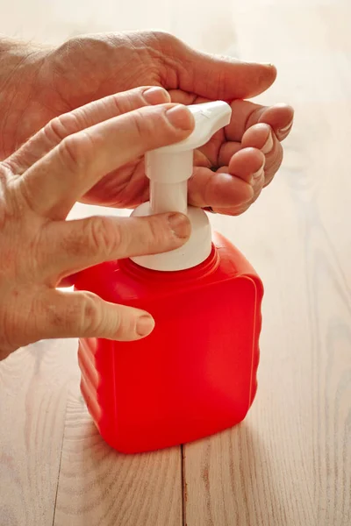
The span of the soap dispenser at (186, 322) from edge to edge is 91 mm.
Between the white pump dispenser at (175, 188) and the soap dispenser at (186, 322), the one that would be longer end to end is the soap dispenser.
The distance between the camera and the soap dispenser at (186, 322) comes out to 522 mm.
